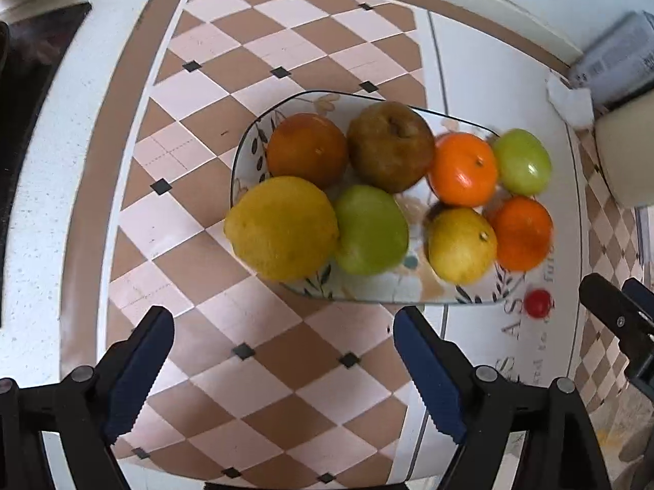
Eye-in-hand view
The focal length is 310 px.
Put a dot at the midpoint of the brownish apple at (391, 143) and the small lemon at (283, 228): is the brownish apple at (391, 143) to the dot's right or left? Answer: Right.
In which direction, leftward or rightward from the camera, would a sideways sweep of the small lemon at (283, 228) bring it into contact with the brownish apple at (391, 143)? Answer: Rightward.
